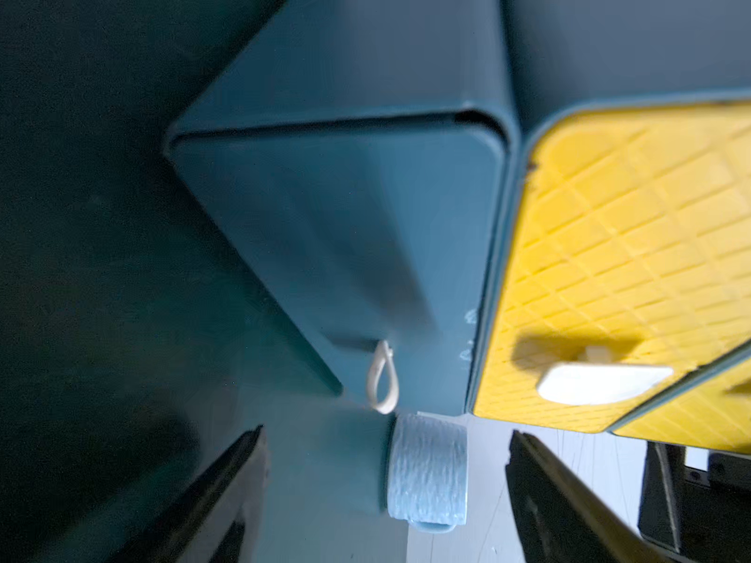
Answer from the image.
Input: Does the blue bottom drawer at [334, 244] lie on the left-hand or right-hand side of the gripper?
Output: Left, judging by the image.
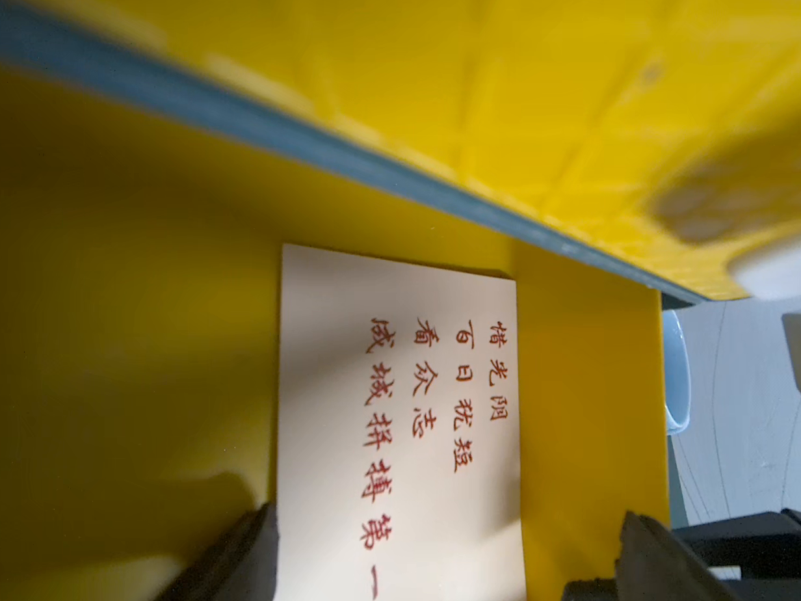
Input: Does the postcards at [402, 417] lie on the left-hand or right-hand side of the gripper?
Output: Left, judging by the image.
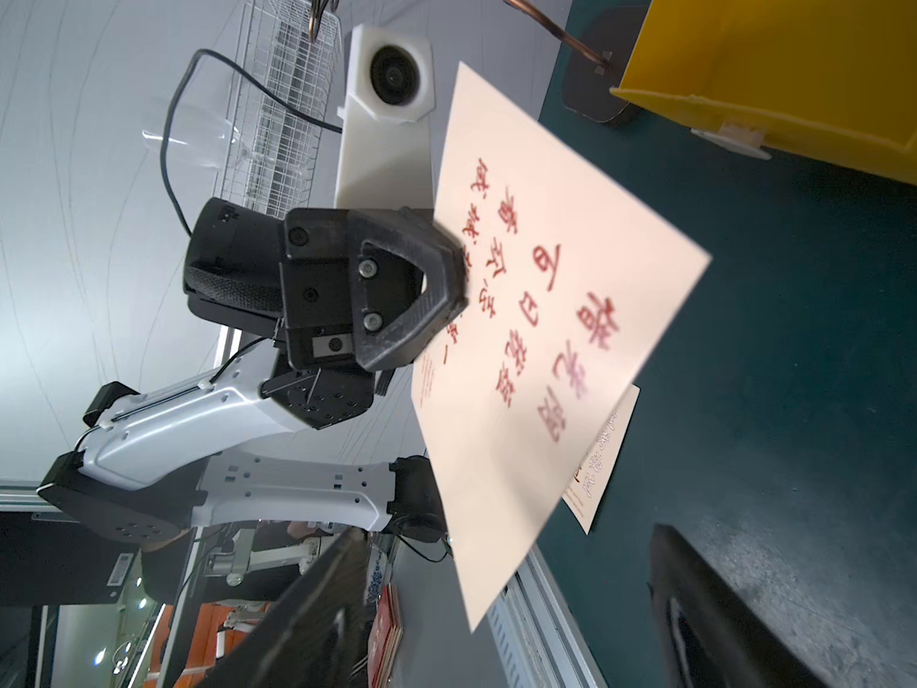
Input: Does the card at [560, 346] lie on the left-hand or right-hand side of the gripper?
Output: Right, judging by the image.
